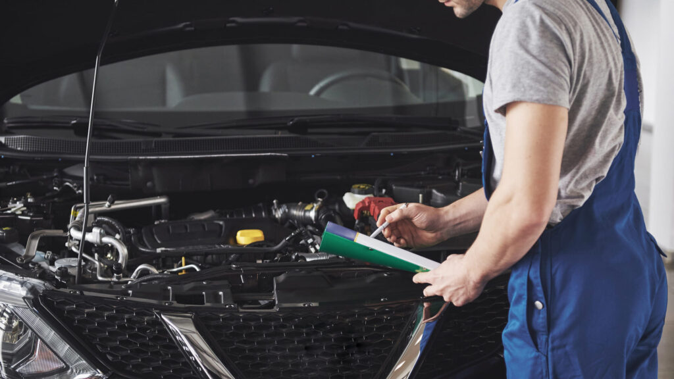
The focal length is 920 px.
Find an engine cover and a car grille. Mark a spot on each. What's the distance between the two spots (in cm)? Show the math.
Engine cover: pixel (208, 232), depth ≈ 235.0 cm
Car grille: pixel (311, 341), depth ≈ 200.8 cm
Difference in the image plane ≈ 35.0 cm
Depth difference = 235.0 − 200.8 = 34.2 cm
Total distance = √(difference in the image plane² + depth difference²) = √(35.0² + 34.2²) = 48.9 cm
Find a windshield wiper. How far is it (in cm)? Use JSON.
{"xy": [334, 122], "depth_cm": 275.1}
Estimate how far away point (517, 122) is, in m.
1.70
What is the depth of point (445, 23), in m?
2.66
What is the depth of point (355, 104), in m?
2.84
